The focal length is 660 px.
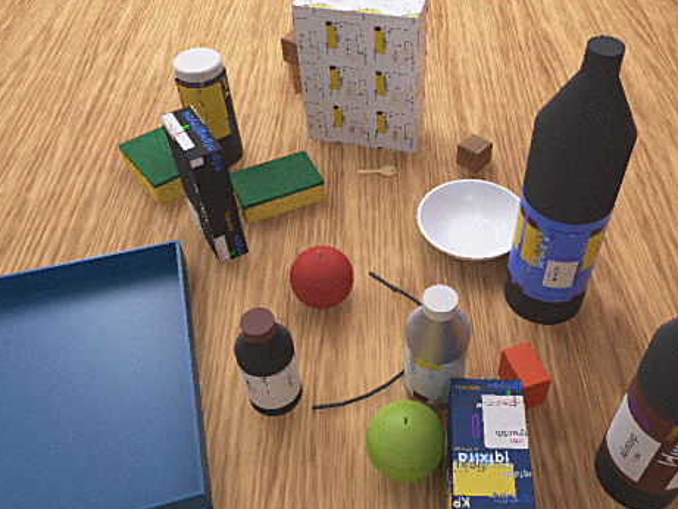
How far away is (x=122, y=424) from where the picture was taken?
662 millimetres

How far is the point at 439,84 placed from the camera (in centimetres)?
102.4

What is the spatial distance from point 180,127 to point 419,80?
0.316m

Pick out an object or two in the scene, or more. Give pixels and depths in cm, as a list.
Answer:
- bottle (268, 364): 59.5 cm
- box (362, 63): 83.4 cm
- sponge (277, 186): 83.9 cm

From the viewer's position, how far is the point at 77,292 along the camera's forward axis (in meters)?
0.781

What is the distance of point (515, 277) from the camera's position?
68.9 cm

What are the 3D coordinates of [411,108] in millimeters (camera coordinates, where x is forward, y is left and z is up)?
(861, -95, 191)

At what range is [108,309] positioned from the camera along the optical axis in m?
0.760

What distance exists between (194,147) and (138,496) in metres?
0.339

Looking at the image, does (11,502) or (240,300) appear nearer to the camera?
(11,502)

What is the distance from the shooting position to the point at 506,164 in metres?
0.889

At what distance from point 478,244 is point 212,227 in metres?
0.311

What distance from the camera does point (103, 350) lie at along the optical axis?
72.3cm

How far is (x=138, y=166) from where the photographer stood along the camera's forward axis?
0.874 metres

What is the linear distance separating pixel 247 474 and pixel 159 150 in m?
0.462

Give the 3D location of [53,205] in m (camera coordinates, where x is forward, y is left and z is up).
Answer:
(0.889, 0.368, 0.064)
